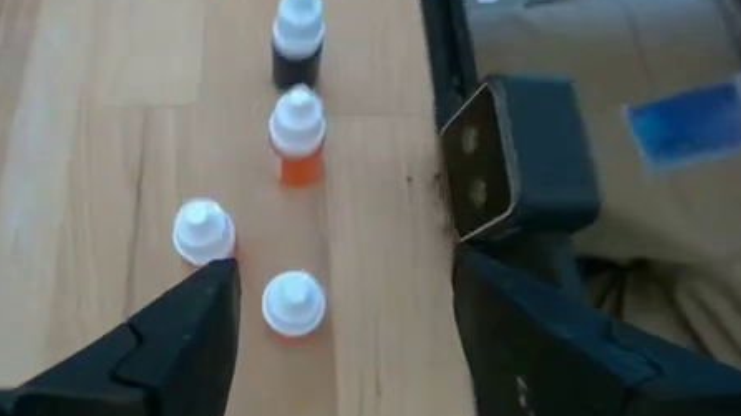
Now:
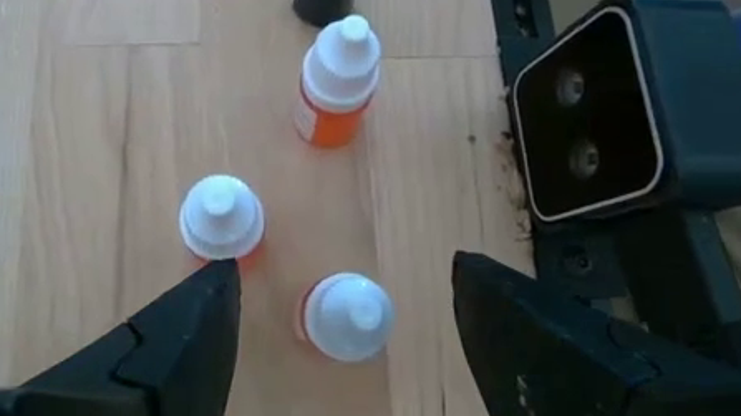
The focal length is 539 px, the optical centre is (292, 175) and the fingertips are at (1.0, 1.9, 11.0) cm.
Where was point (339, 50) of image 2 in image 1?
[292, 111]
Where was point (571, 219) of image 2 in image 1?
[477, 240]
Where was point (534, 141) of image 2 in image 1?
[451, 180]
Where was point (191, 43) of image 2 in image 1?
[192, 105]
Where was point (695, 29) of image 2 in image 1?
[544, 100]
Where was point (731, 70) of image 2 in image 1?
[569, 130]
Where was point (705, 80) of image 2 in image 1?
[549, 136]
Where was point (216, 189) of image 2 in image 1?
[195, 209]
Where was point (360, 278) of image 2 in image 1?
[317, 286]
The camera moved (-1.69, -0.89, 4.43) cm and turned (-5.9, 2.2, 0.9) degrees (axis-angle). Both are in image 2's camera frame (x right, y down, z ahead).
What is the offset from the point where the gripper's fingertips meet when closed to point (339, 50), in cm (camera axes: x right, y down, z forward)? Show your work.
Same point in image 1: (292, 111)
Lens distortion: small
Corrected for the turn = (292, 111) rotated by (5.9, -2.2, -0.9) degrees = (270, 54)
Shift in x = 270 − 339 = -69 px
Pixels from centre = 270 − 292 = -22 px
Depth = (focal length × move right − pixels from centre × move ahead) ÷ shift = (539 × (-1.69) − (-22) × 4.43) ÷ (-69) = (-910.91 − (-97.46)) ÷ (-69) = -813.45 ÷ (-69) = 11.8 cm
Right of the camera = (x − centre x) × depth ÷ focal length = (339 − 292) × 11.8 ÷ 539 = 1.0 cm
Down from the camera = (y − centre y) × depth ÷ focal length = (50 − 175) × 11.8 ÷ 539 = -2.7 cm
Offset = (right, down, depth) − fingertips = (1.0, -2.7, 11.8) − (1.0, 1.9, 11.0) = (0.0, -4.6, 0.8) cm
Is that point where the fingertips would close? no
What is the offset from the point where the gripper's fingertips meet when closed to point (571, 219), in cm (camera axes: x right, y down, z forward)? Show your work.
Same point in image 1: (477, 240)
Lens distortion: small
Corrected for the turn = (477, 240) rotated by (5.9, -2.2, -0.9) degrees = (454, 181)
Shift in x = 454 − 571 = -117 px
Pixels from centre = 454 − 292 = 162 px
Depth = (focal length × move right − pixels from centre × move ahead) ÷ shift = (539 × (-1.69) − 162 × 4.43) ÷ (-117) = (-910.91 − 717.66) ÷ (-117) = -1628.57 ÷ (-117) = 13.9 cm
Right of the camera = (x − centre x) × depth ÷ focal length = (571 − 292) × 13.9 ÷ 539 = 7.2 cm
Down from the camera = (y − centre y) × depth ÷ focal length = (219 − 175) × 13.9 ÷ 539 = 1.1 cm
Offset = (right, down, depth) − fingertips = (7.2, 1.1, 13.9) − (1.0, 1.9, 11.0) = (6.2, -0.8, 2.9) cm
Is that point where the fingertips would close? no
